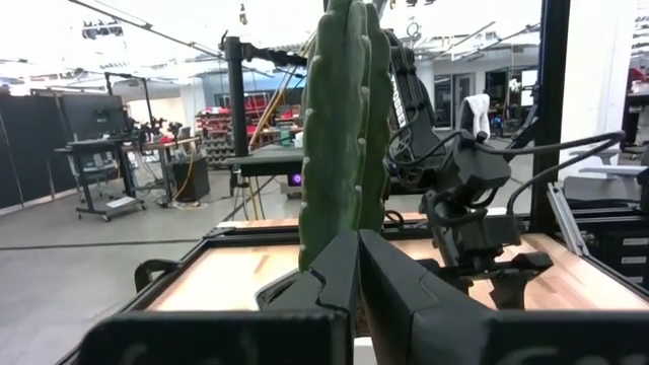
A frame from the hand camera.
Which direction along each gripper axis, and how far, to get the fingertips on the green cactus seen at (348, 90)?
right: 0.1 inches, up: 1.6 inches and forward: 4.2 inches
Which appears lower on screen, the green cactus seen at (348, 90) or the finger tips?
the finger tips
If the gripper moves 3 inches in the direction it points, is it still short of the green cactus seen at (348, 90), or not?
yep
